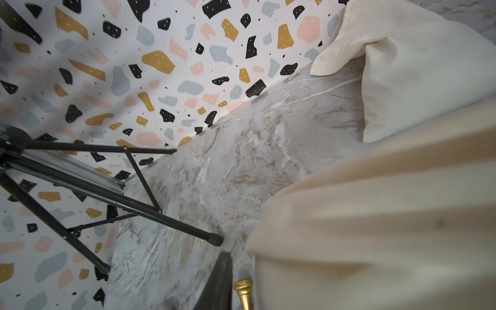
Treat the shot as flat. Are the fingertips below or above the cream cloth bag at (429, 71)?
Below
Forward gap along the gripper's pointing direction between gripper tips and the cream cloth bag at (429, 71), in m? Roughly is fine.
0.19 m
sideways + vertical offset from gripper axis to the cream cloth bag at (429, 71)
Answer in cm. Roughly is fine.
Right: 24 cm / up: 8 cm
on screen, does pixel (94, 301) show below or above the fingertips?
Below
